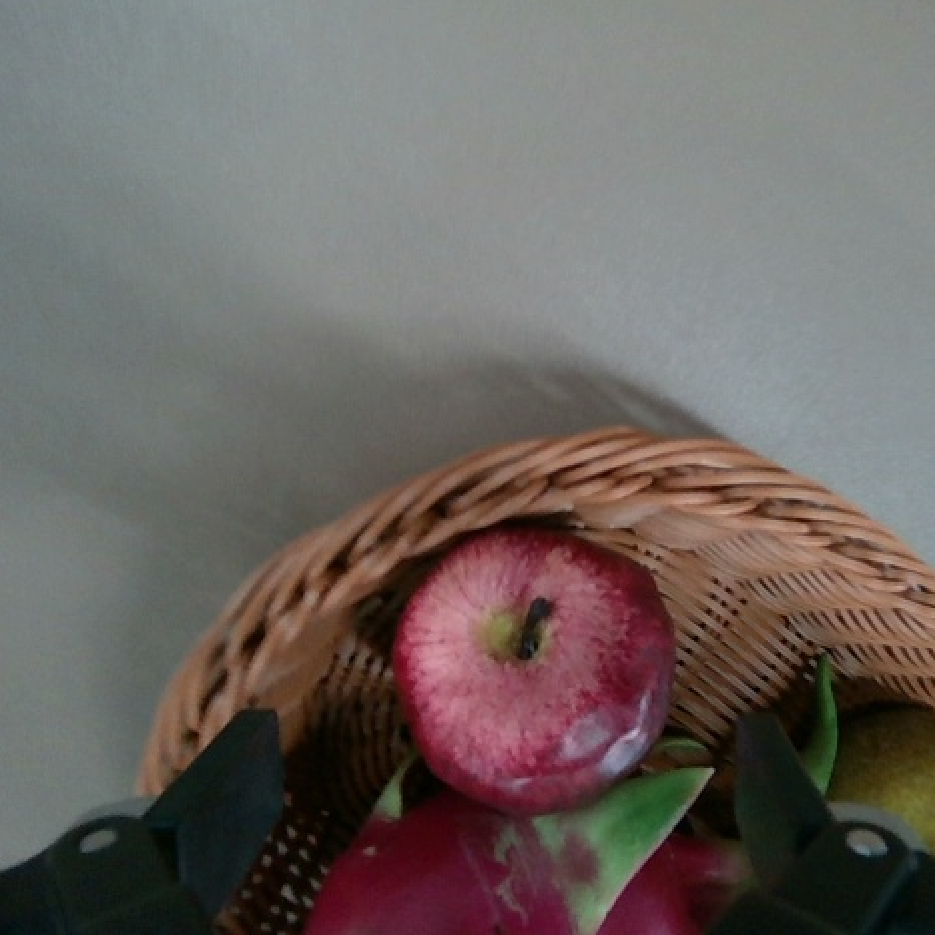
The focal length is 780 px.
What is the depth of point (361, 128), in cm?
21.7
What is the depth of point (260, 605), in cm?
17.8
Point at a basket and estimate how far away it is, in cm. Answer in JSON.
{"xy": [774, 575], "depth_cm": 25.6}
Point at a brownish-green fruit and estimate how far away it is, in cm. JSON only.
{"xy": [906, 764], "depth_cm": 26.5}
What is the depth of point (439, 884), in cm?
19.2
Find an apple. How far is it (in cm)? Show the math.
Location: (535, 636)
Edges: (534, 529), (534, 814)
Apparent size = 814 − 529 = 285 px
Real size ≈ 7.0 cm
Distance = focal length × real size / apparent size = 780 × 7.0 / 285 = 19.2 cm
